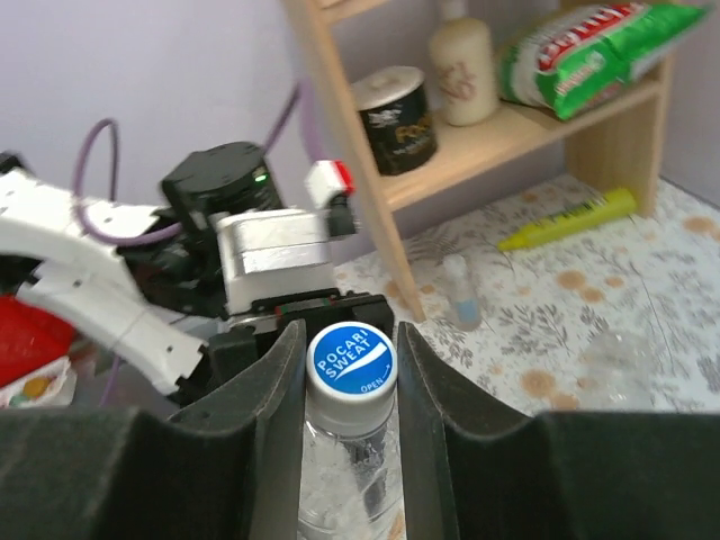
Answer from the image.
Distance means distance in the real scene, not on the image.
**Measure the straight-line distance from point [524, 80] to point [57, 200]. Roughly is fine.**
526 mm

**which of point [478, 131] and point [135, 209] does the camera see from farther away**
point [478, 131]

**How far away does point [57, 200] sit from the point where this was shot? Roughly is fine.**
367 mm

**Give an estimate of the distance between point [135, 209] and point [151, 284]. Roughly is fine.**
74 mm

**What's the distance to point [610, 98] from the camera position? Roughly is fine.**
537 mm

